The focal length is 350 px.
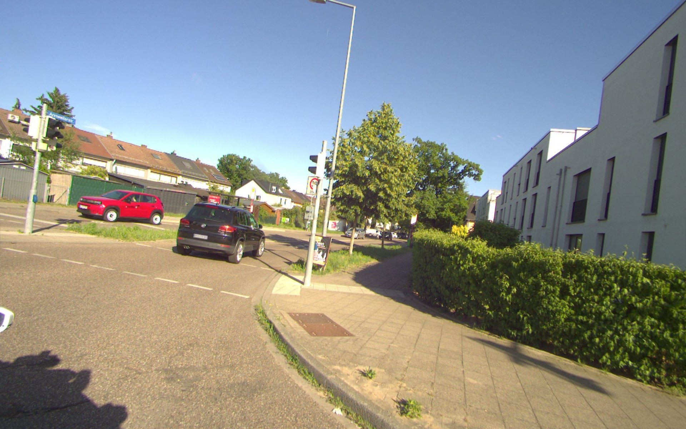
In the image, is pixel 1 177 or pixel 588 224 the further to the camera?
pixel 1 177

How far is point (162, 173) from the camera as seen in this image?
168ft

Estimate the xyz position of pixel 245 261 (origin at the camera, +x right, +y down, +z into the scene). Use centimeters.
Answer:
(-325, 119, 1157)

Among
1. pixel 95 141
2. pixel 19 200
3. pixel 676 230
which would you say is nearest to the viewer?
pixel 676 230

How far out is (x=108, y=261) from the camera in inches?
311

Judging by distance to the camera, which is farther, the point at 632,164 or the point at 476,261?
the point at 632,164

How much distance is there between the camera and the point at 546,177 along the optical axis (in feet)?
73.0

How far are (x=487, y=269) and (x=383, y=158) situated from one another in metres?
10.4

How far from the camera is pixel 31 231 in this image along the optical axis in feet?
31.9

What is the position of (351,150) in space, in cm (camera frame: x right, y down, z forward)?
(30, -325, 1627)

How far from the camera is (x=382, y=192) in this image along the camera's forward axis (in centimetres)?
1551

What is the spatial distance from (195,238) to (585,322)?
890 centimetres

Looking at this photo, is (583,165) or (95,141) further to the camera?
(95,141)

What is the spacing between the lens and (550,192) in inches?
849

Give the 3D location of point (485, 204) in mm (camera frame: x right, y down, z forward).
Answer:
(21102, -2785, 52676)

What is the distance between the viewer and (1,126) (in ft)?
118

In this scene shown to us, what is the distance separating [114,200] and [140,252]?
30.0 feet

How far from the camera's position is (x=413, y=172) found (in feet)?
56.1

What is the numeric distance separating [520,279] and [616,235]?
32.3 feet

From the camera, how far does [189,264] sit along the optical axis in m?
9.29

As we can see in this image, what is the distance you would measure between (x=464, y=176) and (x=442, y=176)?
3.03m

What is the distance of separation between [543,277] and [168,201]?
2755 centimetres

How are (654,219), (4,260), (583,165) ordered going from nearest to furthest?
(4,260) → (654,219) → (583,165)
